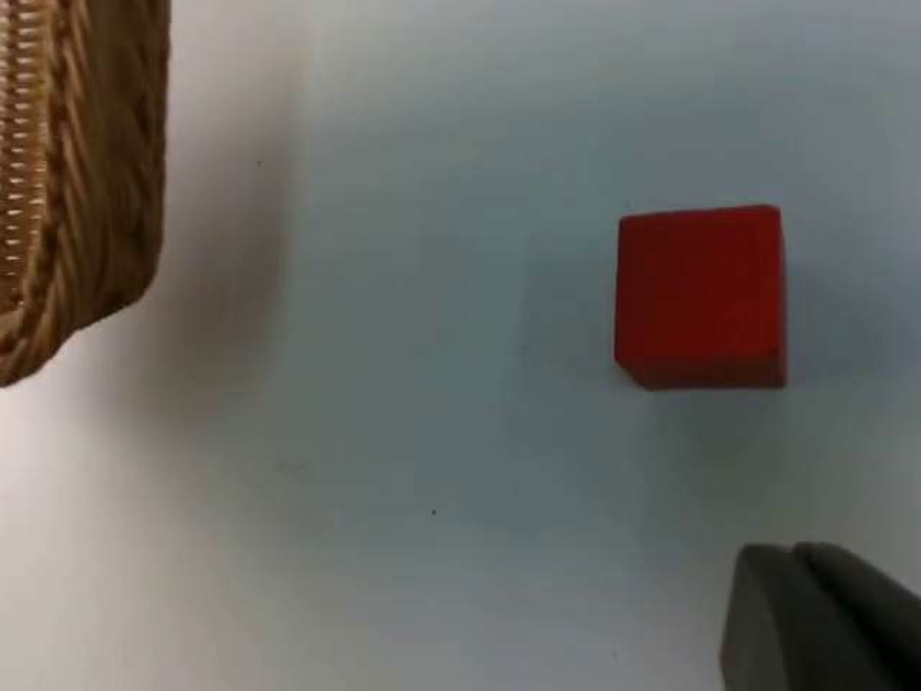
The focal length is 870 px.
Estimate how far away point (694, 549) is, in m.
0.305
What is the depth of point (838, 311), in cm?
30.8
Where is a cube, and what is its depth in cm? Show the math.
Position in the image: (701, 295)
Edges: (697, 208), (700, 387)
Apparent size = √((700 − 697)² + (387 − 208)²) = 179 px
Real size ≈ 6.1 cm
Distance = focal length × real size / apparent size = 870 × 6.1 / 179 = 29.6 cm
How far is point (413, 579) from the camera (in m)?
0.343
